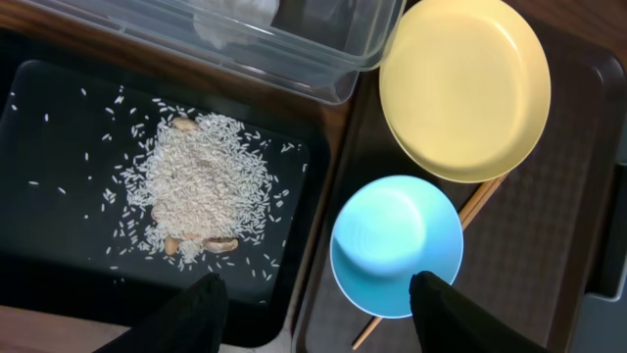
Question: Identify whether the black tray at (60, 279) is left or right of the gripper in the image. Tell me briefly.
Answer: Confirmed: left.

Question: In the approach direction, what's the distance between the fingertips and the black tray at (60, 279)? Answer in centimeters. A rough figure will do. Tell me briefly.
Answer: Still 13cm.

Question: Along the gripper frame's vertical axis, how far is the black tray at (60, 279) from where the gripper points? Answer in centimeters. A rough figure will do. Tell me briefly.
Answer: The gripper should go 12cm down.

